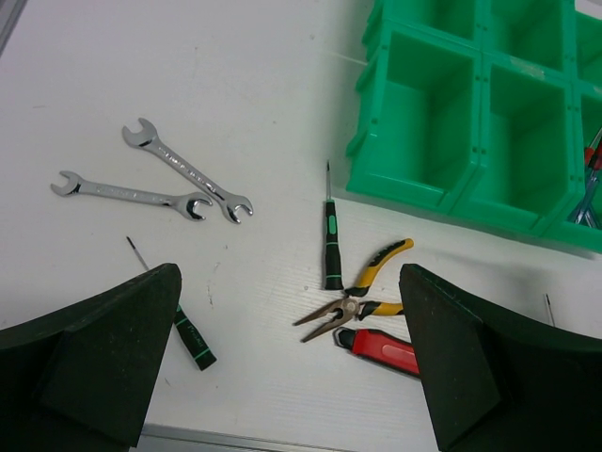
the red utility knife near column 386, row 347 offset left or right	0.088 m right
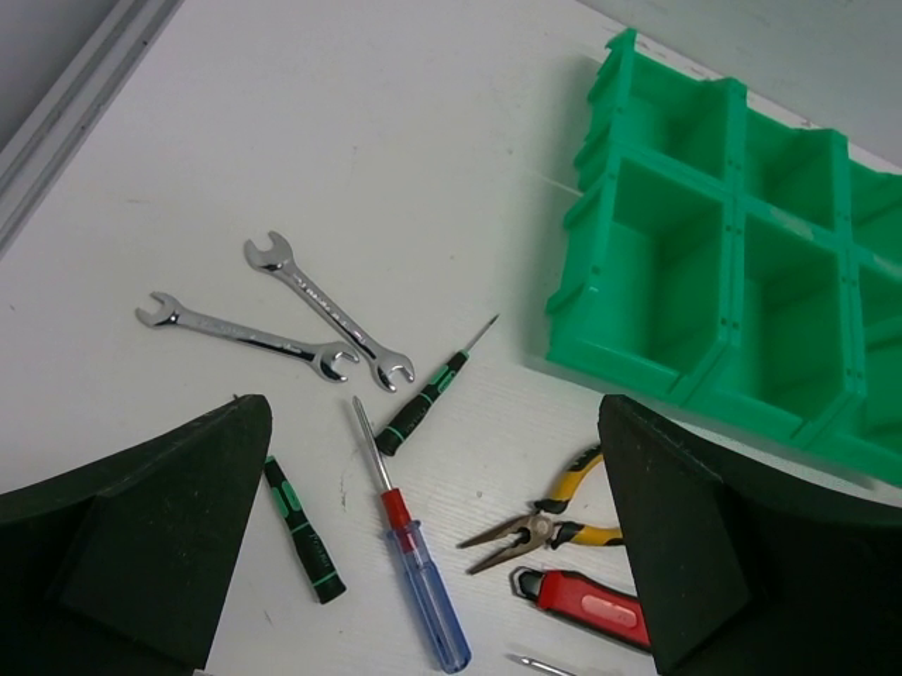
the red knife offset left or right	0.100 m right
